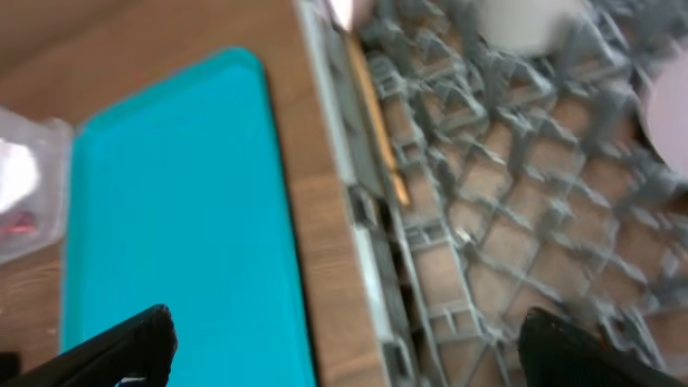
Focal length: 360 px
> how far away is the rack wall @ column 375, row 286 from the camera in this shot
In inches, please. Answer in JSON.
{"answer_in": 8}
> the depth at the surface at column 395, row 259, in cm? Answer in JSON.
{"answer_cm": 30}
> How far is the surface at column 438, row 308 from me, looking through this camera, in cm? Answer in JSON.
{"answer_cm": 28}
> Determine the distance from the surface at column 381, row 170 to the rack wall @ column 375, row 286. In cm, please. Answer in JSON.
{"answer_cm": 11}
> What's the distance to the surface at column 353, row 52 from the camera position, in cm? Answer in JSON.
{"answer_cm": 35}
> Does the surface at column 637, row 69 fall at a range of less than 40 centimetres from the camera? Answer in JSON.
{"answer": true}
